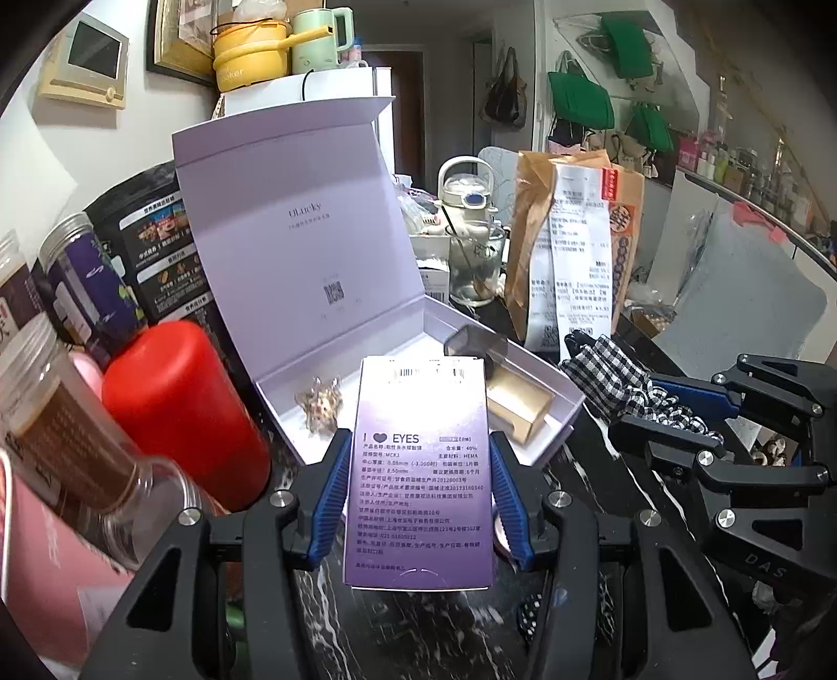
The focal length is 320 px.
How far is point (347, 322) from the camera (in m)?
0.326
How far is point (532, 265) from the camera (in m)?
0.326
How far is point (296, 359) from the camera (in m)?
0.298
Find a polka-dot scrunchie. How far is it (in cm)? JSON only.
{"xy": [531, 607], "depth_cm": 16.5}
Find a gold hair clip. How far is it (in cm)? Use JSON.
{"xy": [319, 403], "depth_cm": 28.7}
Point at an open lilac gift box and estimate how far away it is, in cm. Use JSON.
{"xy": [434, 335], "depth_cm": 39.7}
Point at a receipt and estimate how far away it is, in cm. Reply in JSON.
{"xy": [576, 251], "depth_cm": 31.8}
